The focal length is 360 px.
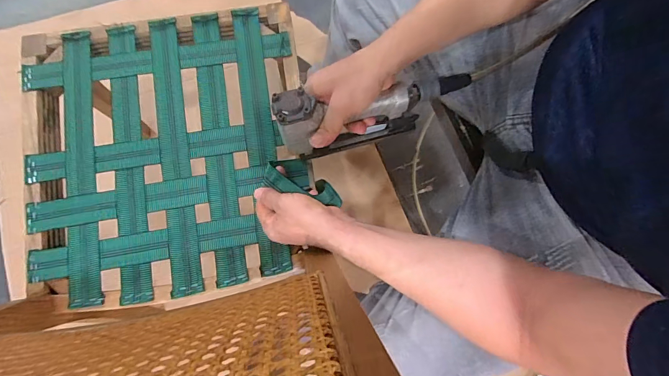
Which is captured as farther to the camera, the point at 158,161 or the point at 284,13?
the point at 284,13

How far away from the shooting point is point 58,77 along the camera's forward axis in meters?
0.553

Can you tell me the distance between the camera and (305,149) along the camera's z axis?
475 mm

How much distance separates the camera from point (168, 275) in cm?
50.4

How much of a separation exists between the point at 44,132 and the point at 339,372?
2.069 ft

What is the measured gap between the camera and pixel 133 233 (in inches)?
20.16

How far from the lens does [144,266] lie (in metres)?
0.504

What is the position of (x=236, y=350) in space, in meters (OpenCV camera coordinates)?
(-0.057, 0.093, 0.205)

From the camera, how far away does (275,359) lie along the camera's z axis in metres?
0.179

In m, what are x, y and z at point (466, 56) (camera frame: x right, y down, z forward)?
(0.178, -0.179, 0.486)

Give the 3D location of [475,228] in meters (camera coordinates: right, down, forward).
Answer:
(0.175, 0.050, 0.456)

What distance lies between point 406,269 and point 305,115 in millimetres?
207

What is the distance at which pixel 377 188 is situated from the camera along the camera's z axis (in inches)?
39.32

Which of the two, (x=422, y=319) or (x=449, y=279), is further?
(x=422, y=319)

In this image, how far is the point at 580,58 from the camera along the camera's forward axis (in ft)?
1.117

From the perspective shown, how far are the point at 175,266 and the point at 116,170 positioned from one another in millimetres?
175

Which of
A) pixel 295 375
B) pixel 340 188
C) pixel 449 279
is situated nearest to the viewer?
pixel 295 375

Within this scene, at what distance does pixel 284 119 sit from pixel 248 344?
26.3 cm

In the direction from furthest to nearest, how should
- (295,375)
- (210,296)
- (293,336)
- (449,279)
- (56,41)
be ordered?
1. (56,41)
2. (210,296)
3. (449,279)
4. (293,336)
5. (295,375)

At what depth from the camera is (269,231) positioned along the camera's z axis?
463 millimetres

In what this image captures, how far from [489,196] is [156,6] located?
44.17 inches

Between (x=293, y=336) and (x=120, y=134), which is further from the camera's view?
(x=120, y=134)

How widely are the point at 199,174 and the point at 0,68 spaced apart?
0.910 meters
